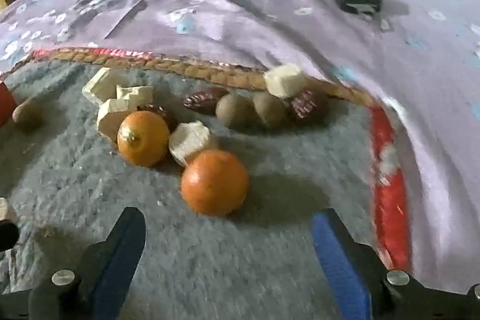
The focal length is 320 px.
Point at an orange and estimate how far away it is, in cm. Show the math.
Position in the image: (215, 180)
Edges: (182, 175), (247, 191)
Size in the image = √((247 − 182)² + (191 − 175)²) = 67 px
True size ≈ 3.4 cm
Depth = focal length × true size / size in the image = 320 × 3.4 / 67 = 16.2 cm
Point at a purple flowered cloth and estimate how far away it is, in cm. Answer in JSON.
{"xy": [478, 154], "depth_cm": 17.0}
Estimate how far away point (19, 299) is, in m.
0.063
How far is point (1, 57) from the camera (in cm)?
36.9
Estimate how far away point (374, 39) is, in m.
0.274
